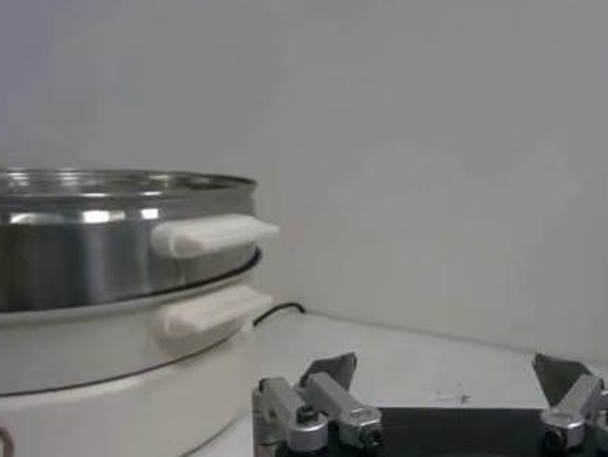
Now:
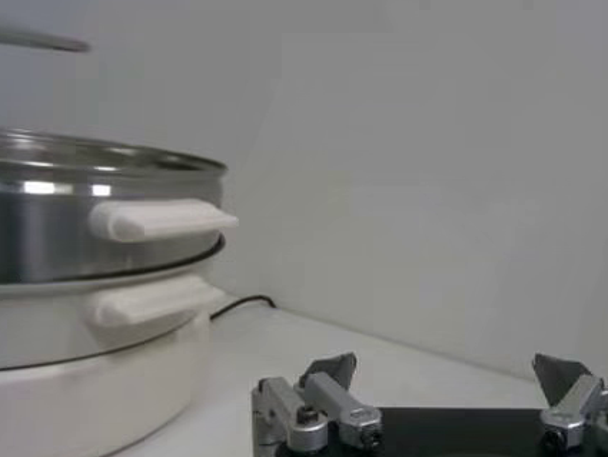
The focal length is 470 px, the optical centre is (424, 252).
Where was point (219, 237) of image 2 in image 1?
[256, 248]
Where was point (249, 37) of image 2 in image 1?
[255, 57]
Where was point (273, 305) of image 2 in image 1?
[303, 311]
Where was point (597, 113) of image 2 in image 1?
[598, 93]
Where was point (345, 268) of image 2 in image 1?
[369, 268]
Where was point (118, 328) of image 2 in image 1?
[184, 338]
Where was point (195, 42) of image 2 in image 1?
[203, 66]
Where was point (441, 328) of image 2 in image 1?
[468, 315]
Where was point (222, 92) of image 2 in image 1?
[233, 112]
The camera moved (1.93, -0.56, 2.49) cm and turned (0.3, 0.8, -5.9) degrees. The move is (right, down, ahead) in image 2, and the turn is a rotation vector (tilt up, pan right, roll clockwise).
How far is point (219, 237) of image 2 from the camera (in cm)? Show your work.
Match in image 1: (256, 248)
Lens distortion: small
Without the rotation = (256, 248) rotated by (-0.3, -0.8, 5.9) degrees = (250, 233)
Parallax in x = 250 − 219 = 31 px
Pixels from centre = 250 − 424 = -174 px
Depth = (focal length × move right − pixels from centre × move ahead) ÷ parallax = (470 × 1.93 − (-174) × 2.49) ÷ 31 = (907.1 − (-433.26)) ÷ 31 = 1340.36 ÷ 31 = 43.2 cm
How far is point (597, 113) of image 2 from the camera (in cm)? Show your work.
Match in image 1: (598, 93)
Lens distortion: small
Without the rotation = (598, 93) rotated by (-0.3, -0.8, 5.9) degrees = (605, 115)
Parallax in x = 605 − 597 = 8 px, too small to triangulate
Estimated depth ≈ 52.6 cm
